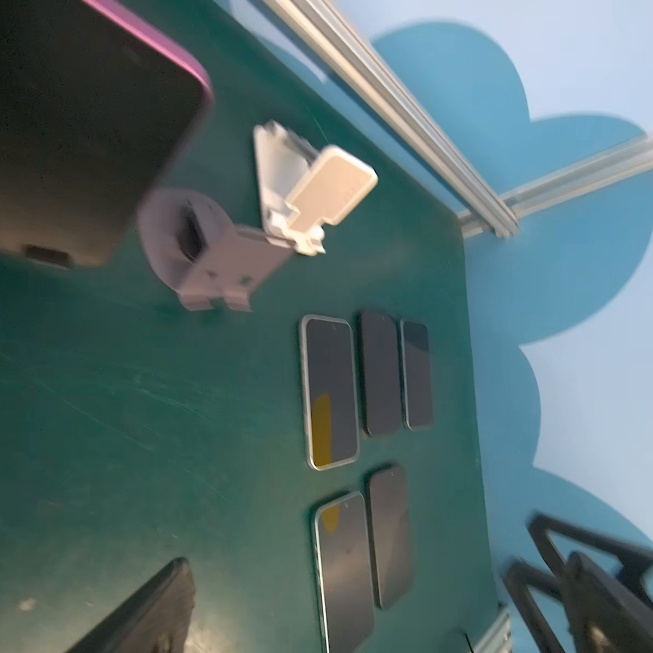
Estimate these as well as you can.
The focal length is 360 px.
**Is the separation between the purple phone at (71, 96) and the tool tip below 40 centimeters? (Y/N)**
Y

